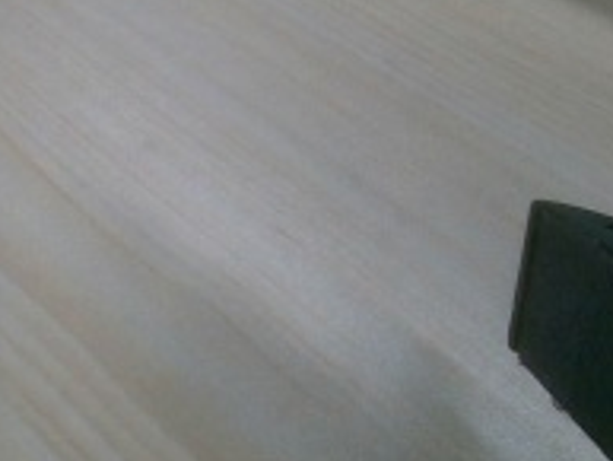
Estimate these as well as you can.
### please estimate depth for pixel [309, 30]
16.4 cm

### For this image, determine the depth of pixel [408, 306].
14.0 cm

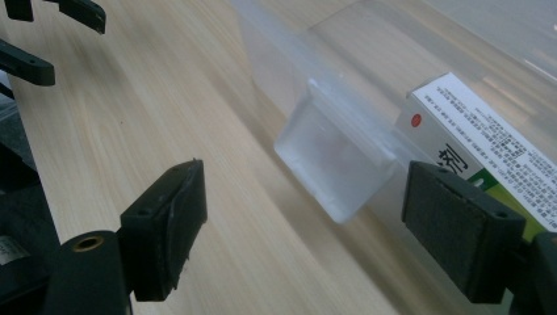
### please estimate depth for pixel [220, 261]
21.2 cm

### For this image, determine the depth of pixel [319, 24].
31.1 cm

